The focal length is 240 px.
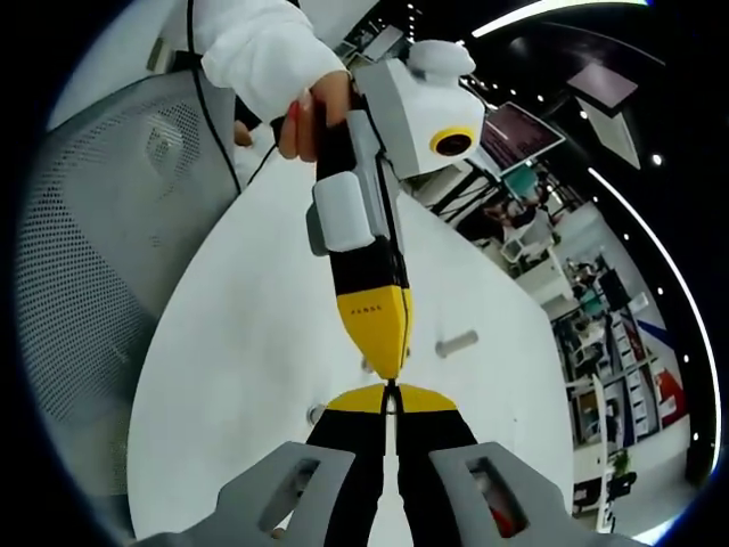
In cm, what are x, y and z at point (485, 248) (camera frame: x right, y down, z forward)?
(115.7, -32.5, 245.4)

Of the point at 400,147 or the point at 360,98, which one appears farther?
the point at 400,147

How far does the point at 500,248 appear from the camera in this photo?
227.1 cm

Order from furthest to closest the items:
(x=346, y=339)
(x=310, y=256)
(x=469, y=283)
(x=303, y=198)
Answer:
(x=469, y=283)
(x=303, y=198)
(x=310, y=256)
(x=346, y=339)

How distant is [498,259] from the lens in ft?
8.66

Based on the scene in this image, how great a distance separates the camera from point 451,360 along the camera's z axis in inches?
13.91

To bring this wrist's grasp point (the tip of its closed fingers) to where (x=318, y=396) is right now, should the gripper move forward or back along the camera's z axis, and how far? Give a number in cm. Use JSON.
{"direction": "forward", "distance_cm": 8.3}

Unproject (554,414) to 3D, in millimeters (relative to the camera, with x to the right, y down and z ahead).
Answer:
(558, 435, 529)

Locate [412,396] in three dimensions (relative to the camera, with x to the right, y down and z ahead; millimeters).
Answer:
(14, 51, 96)

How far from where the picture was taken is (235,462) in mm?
126

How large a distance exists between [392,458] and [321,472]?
224 mm

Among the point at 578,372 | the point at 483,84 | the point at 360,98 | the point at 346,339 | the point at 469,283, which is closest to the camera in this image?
the point at 360,98

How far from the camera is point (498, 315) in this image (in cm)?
54.6

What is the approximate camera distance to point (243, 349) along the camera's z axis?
187 mm

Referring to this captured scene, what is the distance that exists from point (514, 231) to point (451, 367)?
89.47 inches

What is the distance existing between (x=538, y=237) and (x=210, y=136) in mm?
3029

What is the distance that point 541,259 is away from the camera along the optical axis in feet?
9.97

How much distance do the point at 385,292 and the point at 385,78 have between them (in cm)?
10.9

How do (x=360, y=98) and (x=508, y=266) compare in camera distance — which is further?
(x=508, y=266)

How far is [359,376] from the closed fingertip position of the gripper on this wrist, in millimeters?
132

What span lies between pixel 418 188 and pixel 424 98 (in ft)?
7.90

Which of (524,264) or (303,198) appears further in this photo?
(524,264)

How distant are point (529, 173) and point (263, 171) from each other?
186.1cm

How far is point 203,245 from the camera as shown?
0.667 feet

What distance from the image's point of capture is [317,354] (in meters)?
0.23

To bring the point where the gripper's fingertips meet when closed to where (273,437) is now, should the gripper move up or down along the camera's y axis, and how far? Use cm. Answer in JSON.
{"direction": "down", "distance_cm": 7.5}

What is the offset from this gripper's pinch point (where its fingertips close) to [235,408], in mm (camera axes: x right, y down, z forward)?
(-126, 48, 29)
